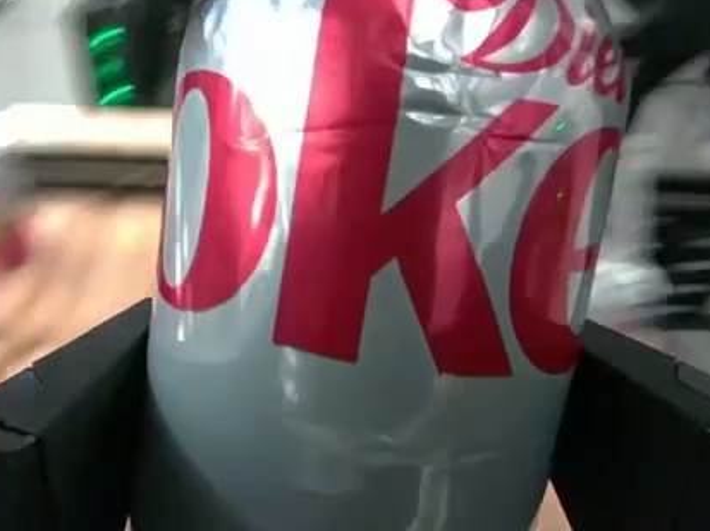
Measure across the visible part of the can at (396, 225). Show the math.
Real size ≈ 5.9 cm
Opposite edges: (166, 200), (595, 248)
Size in pixels = √((595 − 166)² + (248 − 200)²) = 432 px
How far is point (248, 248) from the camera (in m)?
0.07
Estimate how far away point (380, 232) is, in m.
0.07
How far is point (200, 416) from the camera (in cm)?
7.1
